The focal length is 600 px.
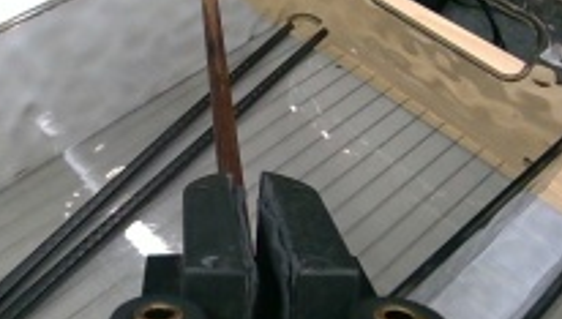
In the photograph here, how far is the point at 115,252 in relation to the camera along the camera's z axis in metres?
0.225

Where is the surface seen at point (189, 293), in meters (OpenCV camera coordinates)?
(-0.012, 0.017, 0.074)

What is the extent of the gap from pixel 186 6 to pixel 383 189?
11.6 centimetres

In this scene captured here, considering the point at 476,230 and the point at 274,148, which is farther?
the point at 274,148

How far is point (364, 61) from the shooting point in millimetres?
304

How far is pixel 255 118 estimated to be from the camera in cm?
27.6

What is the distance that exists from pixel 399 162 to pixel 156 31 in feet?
0.393

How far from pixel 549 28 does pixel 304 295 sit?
0.658ft

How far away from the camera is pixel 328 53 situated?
307mm

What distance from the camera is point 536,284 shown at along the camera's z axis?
0.782 ft

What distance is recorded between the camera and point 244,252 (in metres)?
0.079

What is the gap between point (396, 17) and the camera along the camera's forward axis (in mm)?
292

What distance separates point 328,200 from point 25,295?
127 millimetres

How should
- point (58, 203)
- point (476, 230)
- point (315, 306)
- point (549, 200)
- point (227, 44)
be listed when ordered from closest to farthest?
1. point (315, 306)
2. point (476, 230)
3. point (58, 203)
4. point (549, 200)
5. point (227, 44)

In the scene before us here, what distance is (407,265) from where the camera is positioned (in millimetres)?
239

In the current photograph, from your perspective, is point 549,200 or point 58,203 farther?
point 549,200

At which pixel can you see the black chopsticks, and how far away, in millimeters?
(113, 219), 232 millimeters

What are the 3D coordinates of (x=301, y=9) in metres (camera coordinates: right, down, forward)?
(0.010, -0.079, 0.321)

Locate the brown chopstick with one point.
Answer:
(216, 83)
